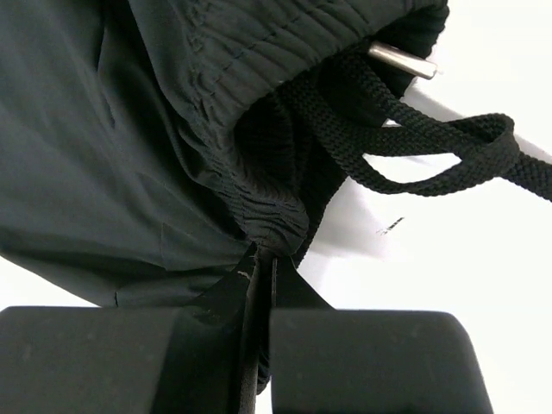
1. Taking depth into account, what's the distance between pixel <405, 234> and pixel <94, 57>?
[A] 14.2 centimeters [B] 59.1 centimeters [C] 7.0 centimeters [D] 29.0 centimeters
A
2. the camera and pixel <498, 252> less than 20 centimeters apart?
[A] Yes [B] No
A
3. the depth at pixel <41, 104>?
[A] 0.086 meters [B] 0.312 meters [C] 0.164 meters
C
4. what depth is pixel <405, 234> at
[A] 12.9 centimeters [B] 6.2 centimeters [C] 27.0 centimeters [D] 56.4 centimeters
A
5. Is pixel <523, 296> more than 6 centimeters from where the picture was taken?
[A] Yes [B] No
A
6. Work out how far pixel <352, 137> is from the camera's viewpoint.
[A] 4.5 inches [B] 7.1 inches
A
